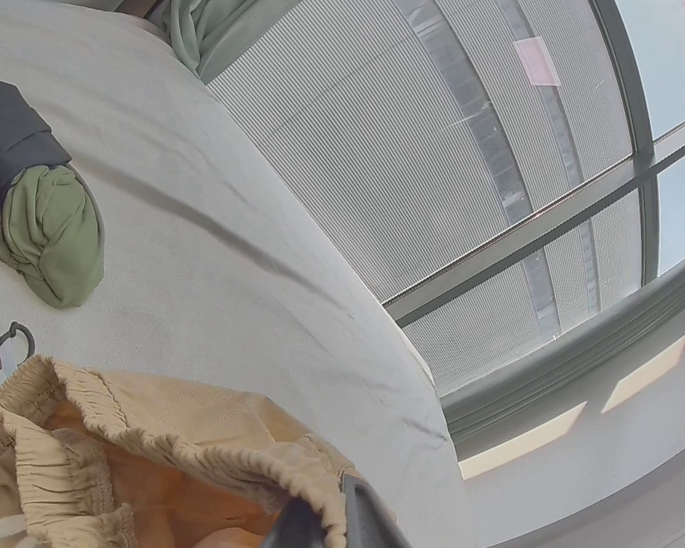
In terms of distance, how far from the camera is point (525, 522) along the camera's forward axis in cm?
130.7

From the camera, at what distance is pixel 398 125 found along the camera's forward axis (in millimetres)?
1187

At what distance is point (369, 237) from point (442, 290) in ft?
1.438

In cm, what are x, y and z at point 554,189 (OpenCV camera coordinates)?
(104.3, -44.5, 136.3)

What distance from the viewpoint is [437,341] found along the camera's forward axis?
1.601m

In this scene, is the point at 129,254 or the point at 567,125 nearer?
the point at 129,254

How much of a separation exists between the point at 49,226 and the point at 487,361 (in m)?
1.966

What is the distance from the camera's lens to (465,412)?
176.0cm

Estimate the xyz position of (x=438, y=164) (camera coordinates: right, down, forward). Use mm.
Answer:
(409, -471, 1281)

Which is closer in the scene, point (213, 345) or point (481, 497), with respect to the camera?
point (213, 345)

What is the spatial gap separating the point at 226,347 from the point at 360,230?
1099 mm

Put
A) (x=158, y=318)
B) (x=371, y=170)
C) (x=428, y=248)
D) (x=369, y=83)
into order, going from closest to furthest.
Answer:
(x=158, y=318), (x=369, y=83), (x=371, y=170), (x=428, y=248)

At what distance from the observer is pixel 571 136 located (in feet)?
4.049

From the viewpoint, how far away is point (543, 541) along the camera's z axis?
139.3cm

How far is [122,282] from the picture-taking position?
27.1 cm

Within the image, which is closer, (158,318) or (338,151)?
(158,318)

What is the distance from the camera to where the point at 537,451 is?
1.575 metres

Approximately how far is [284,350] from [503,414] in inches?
75.06

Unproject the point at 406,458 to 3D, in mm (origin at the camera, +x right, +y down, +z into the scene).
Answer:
(157, 429, 643)

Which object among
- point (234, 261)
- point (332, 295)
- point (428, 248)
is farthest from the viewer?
point (428, 248)

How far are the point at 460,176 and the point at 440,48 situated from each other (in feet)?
1.762

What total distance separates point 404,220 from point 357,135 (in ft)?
1.397

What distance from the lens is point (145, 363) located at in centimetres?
24.6
